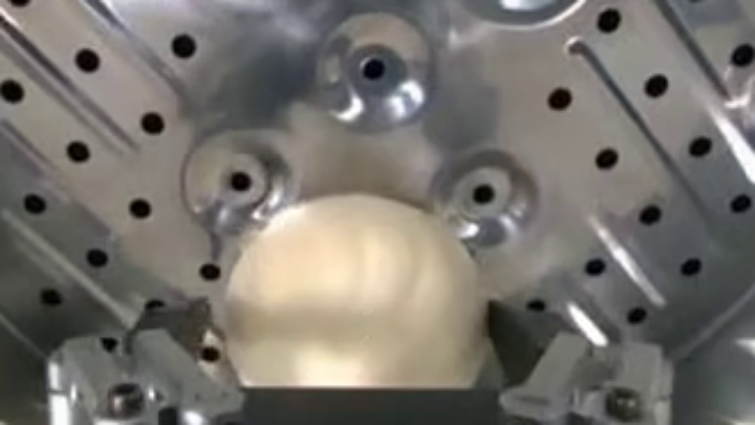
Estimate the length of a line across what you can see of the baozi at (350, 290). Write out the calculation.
Physical size ≈ 8.0 cm
Edges: (228, 290), (483, 290)
Size in the image = 483 - 228 = 255 px
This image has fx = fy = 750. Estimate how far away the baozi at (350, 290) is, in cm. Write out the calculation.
Distance from the camera = focal length · physical size / size in the image = 750 · 8.0 / 255 = 23.5 cm
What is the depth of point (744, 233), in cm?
22.6
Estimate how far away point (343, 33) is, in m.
0.204
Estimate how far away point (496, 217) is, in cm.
22.4
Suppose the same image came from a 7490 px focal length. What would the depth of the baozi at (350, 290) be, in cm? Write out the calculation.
Distance from the camera = focal length · physical size / size in the image = 7490 · 8.0 / 255 = 235.0 cm
